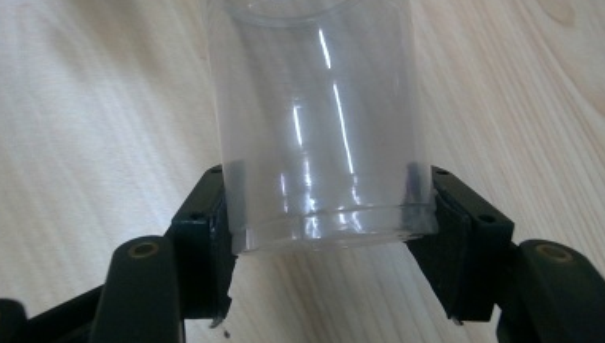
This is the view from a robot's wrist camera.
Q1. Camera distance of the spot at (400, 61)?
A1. about 8.0 cm

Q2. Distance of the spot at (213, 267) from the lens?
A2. about 7.2 cm

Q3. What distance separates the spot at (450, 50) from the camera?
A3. about 16.0 cm

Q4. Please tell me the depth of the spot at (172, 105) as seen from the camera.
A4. about 14.1 cm

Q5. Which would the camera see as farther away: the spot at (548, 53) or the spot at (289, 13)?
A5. the spot at (548, 53)

